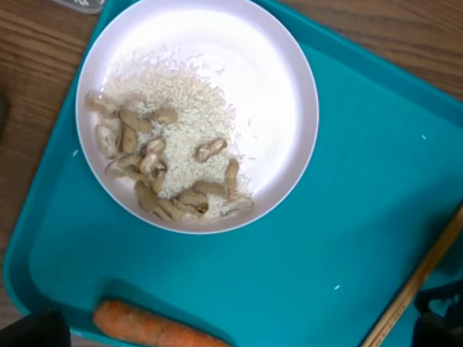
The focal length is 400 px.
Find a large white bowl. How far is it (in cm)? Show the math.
Pixel: (199, 21)
Edge pixels: (76, 110), (317, 110)
Apparent size = 317 - 76 = 241 px
Real size ~ 18.6 cm
Distance from the camera = focal length * real size / apparent size = 400 * 18.6 / 241 = 30.9 cm
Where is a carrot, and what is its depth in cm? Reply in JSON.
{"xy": [125, 321], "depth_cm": 30.5}
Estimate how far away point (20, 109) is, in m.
0.30
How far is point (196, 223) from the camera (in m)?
0.32
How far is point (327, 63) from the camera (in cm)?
34.5
